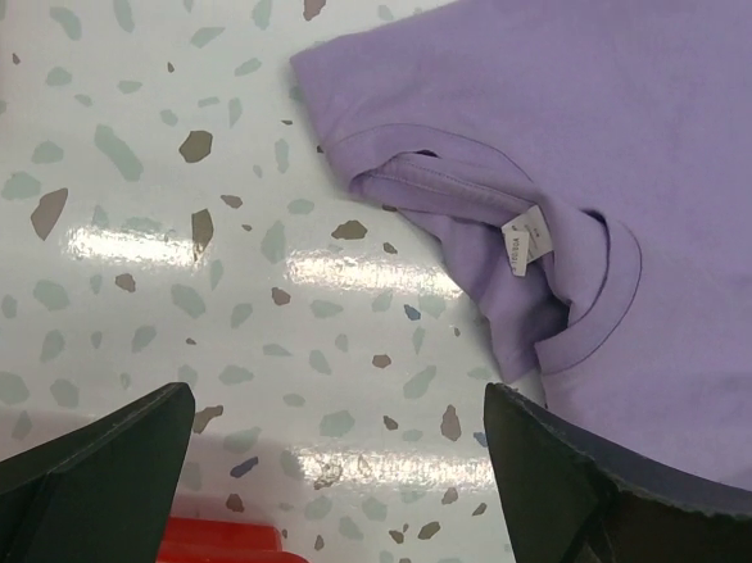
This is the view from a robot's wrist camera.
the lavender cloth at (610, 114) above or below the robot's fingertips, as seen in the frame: Above
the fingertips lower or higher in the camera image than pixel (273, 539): Higher
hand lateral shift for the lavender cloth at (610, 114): Right: 159 mm
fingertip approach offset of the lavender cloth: 207 mm
